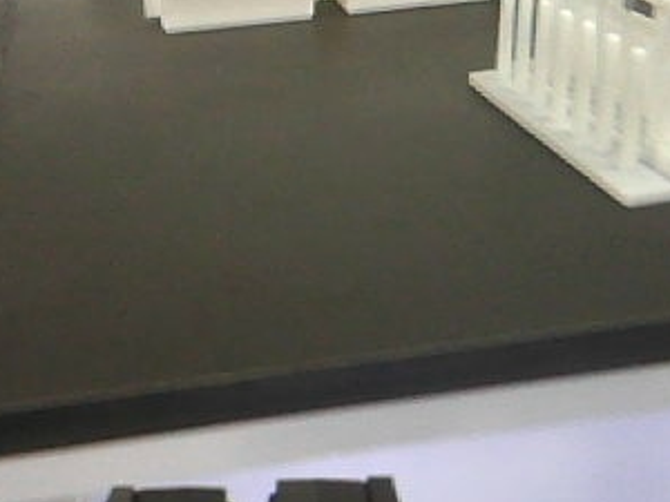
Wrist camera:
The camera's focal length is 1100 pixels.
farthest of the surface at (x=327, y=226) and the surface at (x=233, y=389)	surface at (x=327, y=226)
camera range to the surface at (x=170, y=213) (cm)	61
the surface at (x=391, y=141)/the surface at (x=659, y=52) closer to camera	surface at (x=659, y=52)
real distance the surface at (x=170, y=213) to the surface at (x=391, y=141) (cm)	16
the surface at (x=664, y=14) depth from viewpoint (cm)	60
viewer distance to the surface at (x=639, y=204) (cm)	59
